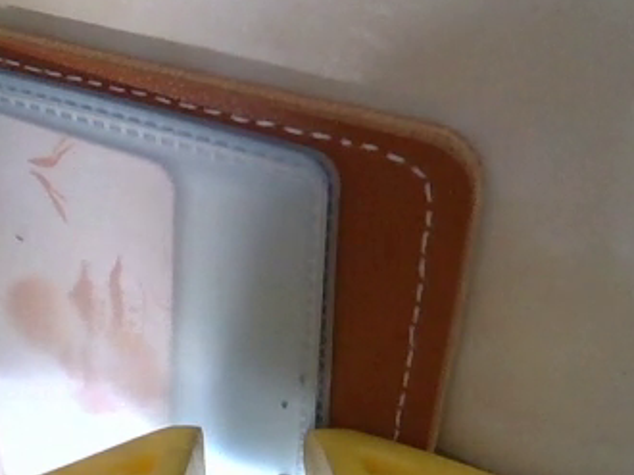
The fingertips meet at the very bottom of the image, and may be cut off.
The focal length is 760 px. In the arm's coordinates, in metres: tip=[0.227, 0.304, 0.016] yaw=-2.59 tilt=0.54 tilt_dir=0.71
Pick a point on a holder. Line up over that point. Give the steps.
Holder: at (383, 264)
Spot straight below the gripper: (264, 458)
Error right in the picture ≈ 0.012 m
Error up in the picture ≈ 0.033 m
Picture right, in the arm's axes = (cos(yaw), sin(yaw)) = (cos(-2.59), sin(-2.59)) = (-0.852, -0.524)
Picture up, in the arm's axes = (-sin(yaw), cos(yaw)) = (0.524, -0.852)
Move = error right × picture right + error up × picture up = 0.012 × (-0.852, -0.524) + 0.033 × (0.524, -0.852) = (0.007, -0.034) m
Goal = tip + move = (0.227, 0.304) + (0.007, -0.034) = (0.234, 0.270) m
Length of the move = √(0.007² + (-0.034)²) = 0.035 m
Lined up to begin with (within 0.02 m)? 0.035 ≥ 0.02, so no
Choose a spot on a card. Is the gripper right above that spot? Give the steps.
Card: at (27, 264)
Spot straight below the gripper: (264, 458)
Error right in the picture ≈ -0.033 m
Error up in the picture ≈ 0.019 m
Picture right, in the arm's axes = (cos(yaw), sin(yaw)) = (cos(-2.59), sin(-2.59)) = (-0.852, -0.524)
Picture up, in the arm's axes = (-sin(yaw), cos(yaw)) = (0.524, -0.852)
Move = error right × picture right + error up × picture up = -0.033 × (-0.852, -0.524) + 0.019 × (0.524, -0.852) = (0.038, 0.001) m
Goal = tip + move = (0.227, 0.304) + (0.038, 0.001) = (0.265, 0.305) m
Length of the move = √(0.038² + 0.001²) = 0.038 m
Lined up (within 0.02 m)? 0.038 ≥ 0.02, so no
